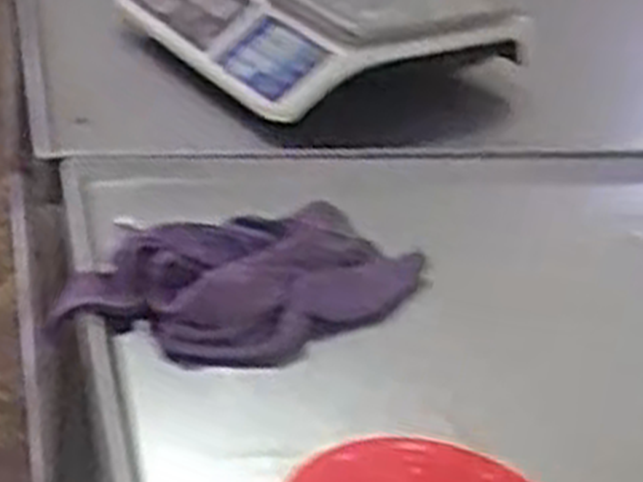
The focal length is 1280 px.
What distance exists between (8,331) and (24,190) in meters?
0.307

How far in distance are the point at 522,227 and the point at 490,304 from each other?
96 millimetres

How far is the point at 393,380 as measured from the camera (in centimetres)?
89.0

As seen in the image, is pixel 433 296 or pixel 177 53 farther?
pixel 177 53

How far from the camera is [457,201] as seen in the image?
117.6cm

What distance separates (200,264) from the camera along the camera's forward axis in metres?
0.945

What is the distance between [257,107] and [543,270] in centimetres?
30.3

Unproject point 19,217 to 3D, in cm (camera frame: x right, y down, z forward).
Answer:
(-51.6, -4.0, 215.6)

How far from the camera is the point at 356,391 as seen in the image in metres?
0.882

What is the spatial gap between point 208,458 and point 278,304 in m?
0.150

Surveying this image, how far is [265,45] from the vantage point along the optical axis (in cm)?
119.8

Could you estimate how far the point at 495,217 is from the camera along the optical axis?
3.848 feet

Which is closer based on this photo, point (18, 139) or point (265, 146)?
point (265, 146)

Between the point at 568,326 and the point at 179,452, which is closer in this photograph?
the point at 179,452

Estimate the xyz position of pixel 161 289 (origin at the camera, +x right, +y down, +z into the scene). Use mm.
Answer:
(-117, 36, 931)

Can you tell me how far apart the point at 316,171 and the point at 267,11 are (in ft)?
0.554

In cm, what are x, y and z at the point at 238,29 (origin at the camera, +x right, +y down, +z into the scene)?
(-8.1, -20.5, 123.8)

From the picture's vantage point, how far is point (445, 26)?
1373 millimetres

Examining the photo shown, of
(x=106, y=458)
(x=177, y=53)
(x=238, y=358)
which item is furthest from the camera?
(x=177, y=53)

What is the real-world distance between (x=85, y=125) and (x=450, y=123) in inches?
13.98

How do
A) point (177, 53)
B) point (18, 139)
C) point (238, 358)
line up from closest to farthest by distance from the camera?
1. point (238, 358)
2. point (177, 53)
3. point (18, 139)

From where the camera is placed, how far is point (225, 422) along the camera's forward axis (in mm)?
860

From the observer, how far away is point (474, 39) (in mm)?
1388
